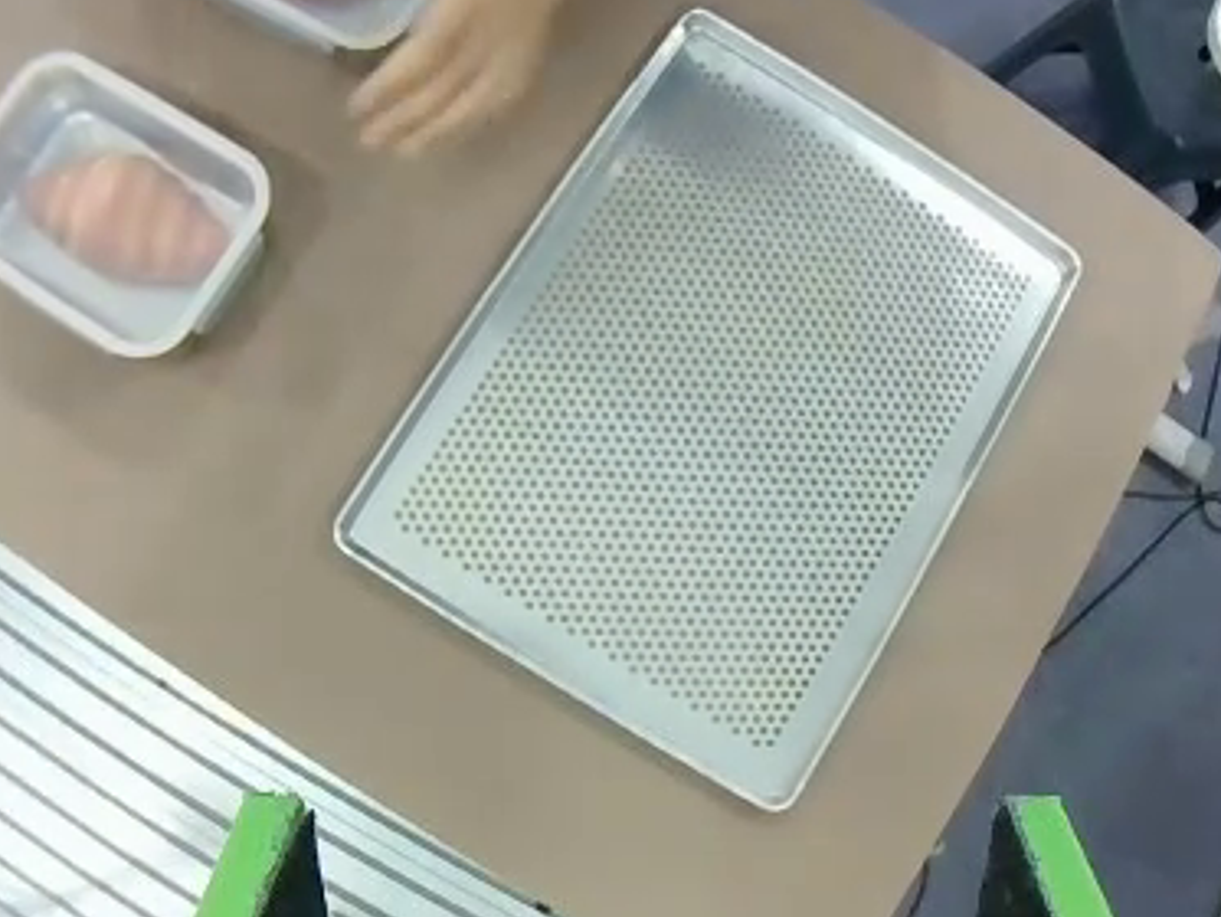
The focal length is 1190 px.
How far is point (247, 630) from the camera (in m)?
0.647
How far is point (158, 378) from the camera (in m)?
0.657
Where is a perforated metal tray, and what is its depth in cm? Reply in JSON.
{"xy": [682, 466], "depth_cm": 69.1}
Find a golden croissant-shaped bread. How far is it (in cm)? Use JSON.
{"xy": [129, 217], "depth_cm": 62.6}
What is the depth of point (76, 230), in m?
0.626
